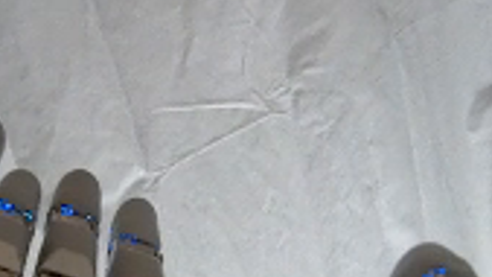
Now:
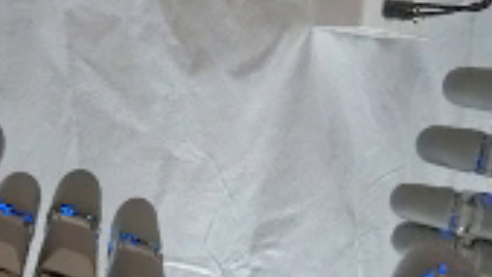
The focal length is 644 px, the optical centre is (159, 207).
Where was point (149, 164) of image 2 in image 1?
[169, 12]
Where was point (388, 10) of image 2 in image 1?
out of view
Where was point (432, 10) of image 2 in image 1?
out of view
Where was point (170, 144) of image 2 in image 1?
out of view
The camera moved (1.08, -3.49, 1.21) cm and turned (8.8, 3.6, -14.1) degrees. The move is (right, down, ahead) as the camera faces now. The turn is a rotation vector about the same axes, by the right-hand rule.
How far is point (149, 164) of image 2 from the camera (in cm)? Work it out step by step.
Match in image 1: (169, 12)
Lens distortion: small, but non-square pixels can throw off triangulation
Estimated depth ≈ 60.6 cm
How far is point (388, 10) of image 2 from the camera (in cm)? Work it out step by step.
Match in image 1: out of view, so can't triangulate
Estimated depth ≈ 68.2 cm
